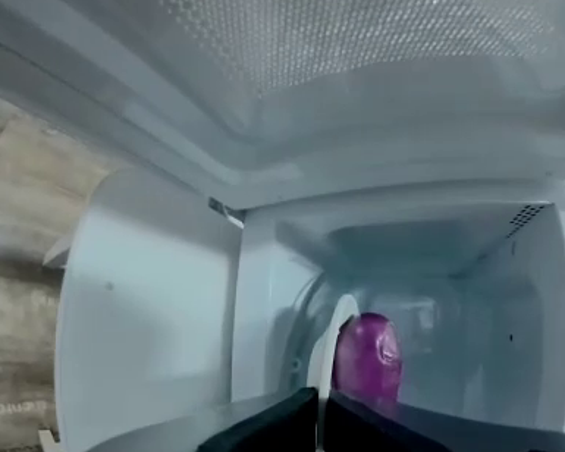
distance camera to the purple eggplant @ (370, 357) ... 104 mm.
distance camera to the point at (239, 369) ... 140 mm.
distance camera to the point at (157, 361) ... 105 mm.
